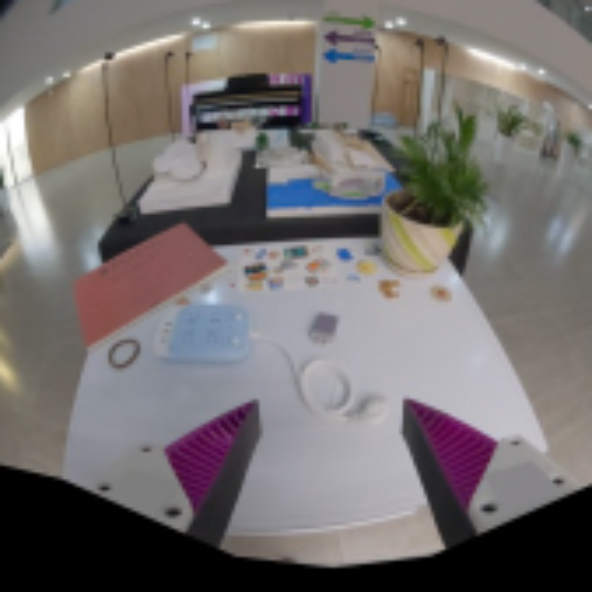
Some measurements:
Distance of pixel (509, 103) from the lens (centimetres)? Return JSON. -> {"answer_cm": 401.6}
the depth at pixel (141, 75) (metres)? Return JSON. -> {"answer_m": 3.847}
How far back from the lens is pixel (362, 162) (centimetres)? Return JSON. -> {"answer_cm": 116.9}
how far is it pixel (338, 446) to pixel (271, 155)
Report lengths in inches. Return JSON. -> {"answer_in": 46.5}
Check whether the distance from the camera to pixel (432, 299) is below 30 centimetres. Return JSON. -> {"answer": false}
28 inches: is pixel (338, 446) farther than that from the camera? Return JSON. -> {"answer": false}
